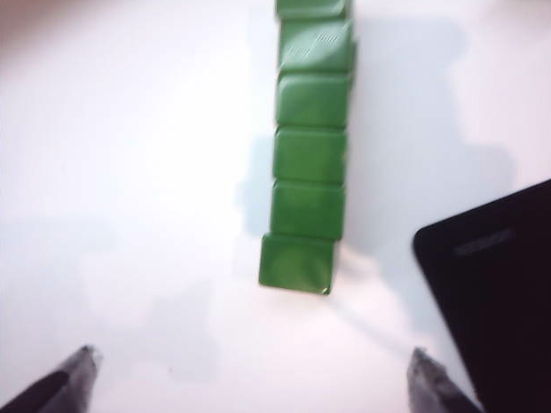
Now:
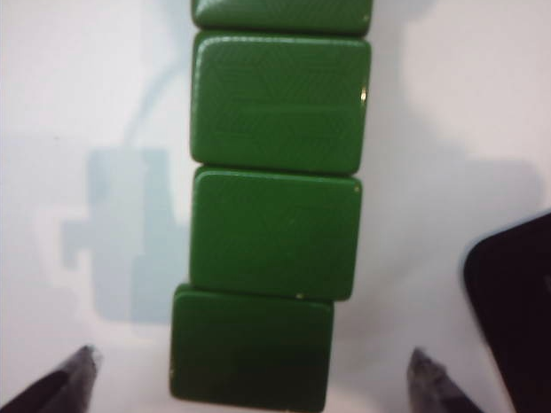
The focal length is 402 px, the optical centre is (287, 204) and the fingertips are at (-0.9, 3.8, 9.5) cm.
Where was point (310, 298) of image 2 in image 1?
[323, 237]
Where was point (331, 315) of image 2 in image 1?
[332, 246]
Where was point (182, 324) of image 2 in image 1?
[265, 251]
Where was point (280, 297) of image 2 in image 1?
[309, 237]
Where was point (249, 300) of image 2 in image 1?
[295, 239]
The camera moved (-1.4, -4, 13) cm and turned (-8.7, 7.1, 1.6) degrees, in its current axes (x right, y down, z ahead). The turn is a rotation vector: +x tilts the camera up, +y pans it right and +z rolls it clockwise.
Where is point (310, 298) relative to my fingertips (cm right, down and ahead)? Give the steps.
Same point in image 1: (323, 237)
Lens distortion: small
With the camera's turn undone = (323, 237) rotated by (8.7, -7.1, -1.6) degrees = (273, 175)
Shift in y = 175 - 298 = -123 px
Pixels from centre = 175 - 204 = -29 px
Depth = (focal length * move down - pixels from centre * move ahead) / shift = (402 * (-4) - (-29) * 13) / (-123) = (-1608 - (-377)) / (-123) = -1231 / (-123) = 10.0 cm
Right of the camera = (x - centre x) * depth / focal length = (310 - 287) * 10.0 / 402 = 0.6 cm
Down from the camera = (y - centre y) * depth / focal length = (298 - 204) * 10.0 / 402 = 2.3 cm
Offset = (right, down, depth) - fingertips = (0.6, 2.3, 10.0) - (-0.9, 3.8, 9.5) = (1.5, -1.5, 0.5) cm
Between the fingers? maybe
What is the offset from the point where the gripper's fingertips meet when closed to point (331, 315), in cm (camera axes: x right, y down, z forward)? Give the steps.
Same point in image 1: (332, 246)
Lens distortion: small
With the camera's turn undone = (332, 246) rotated by (8.7, -7.1, -1.6) degrees = (282, 184)
Shift in y = 184 - 315 = -131 px
Pixels from centre = 184 - 204 = -20 px
Depth = (focal length * move down - pixels from centre * move ahead) / shift = (402 * (-4) - (-20) * 13) / (-131) = (-1608 - (-260)) / (-131) = -1348 / (-131) = 10.3 cm
Right of the camera = (x - centre x) * depth / focal length = (331 - 287) * 10.3 / 402 = 1.1 cm
Down from the camera = (y - centre y) * depth / focal length = (315 - 204) * 10.3 / 402 = 2.8 cm
Offset = (right, down, depth) - fingertips = (1.1, 2.8, 10.3) - (-0.9, 3.8, 9.5) = (2.0, -1.0, 0.8) cm
Between the fingers? maybe
